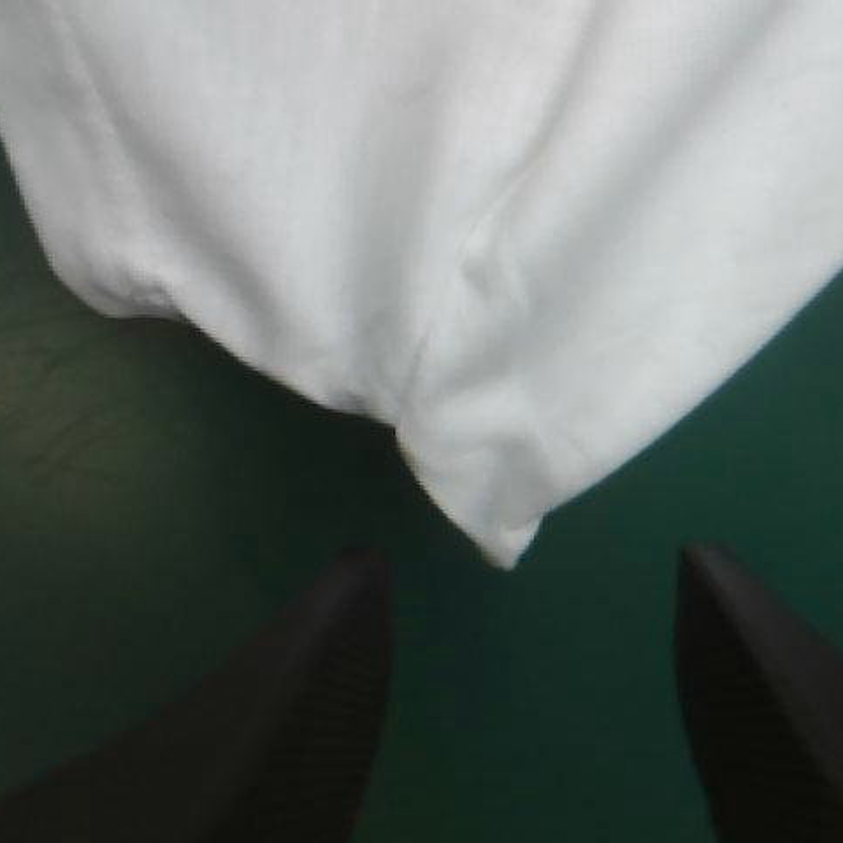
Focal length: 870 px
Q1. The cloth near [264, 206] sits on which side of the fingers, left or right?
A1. left

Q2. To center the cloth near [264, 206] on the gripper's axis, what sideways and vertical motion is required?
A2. 0.047m to the left; 0.047m up

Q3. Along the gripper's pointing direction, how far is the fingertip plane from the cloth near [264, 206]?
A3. 0.048m

